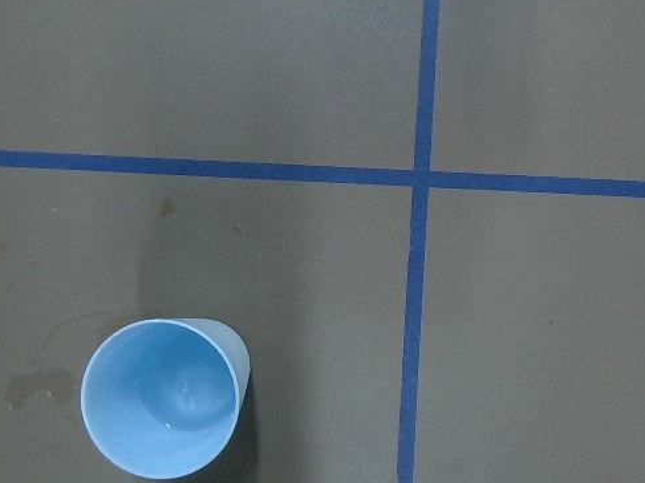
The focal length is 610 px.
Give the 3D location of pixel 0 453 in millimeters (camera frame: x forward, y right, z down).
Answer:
(389, -200, 132)

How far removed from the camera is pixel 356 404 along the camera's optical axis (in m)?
0.375

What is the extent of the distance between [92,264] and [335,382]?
0.167 meters

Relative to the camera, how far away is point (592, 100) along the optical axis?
0.364 metres

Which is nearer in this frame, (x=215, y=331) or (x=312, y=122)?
(x=215, y=331)

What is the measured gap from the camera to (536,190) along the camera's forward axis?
0.367 meters

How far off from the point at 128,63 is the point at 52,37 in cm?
5.0

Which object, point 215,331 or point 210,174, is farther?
point 210,174

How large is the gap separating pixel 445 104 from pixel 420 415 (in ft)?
0.626

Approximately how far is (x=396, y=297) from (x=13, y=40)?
0.938 ft

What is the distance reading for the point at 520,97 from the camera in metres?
0.367

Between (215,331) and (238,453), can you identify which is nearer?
(215,331)

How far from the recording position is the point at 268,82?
1.236 feet

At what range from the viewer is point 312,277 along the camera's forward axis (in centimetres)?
37.6

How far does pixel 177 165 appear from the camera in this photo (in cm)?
38.1

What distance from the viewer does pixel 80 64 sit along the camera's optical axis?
1.261 feet

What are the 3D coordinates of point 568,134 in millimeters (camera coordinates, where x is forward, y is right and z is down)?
(365, 149, -65)

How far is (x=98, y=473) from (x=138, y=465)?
0.319ft

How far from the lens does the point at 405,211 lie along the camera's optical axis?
0.372 m

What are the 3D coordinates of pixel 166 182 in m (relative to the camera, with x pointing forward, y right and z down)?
(0.381, -0.096, -0.036)

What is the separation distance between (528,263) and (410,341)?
0.282 feet
